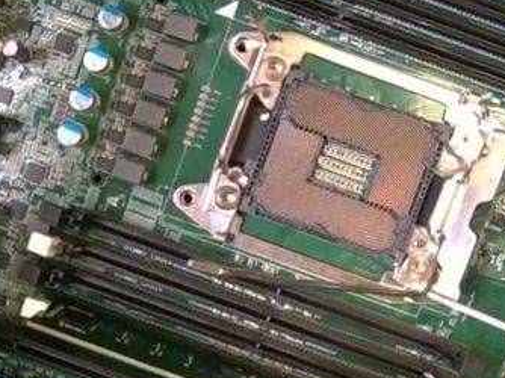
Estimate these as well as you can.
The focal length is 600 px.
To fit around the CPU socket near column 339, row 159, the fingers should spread 6 centimeters.
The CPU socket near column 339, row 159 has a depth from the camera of 21 centimeters.
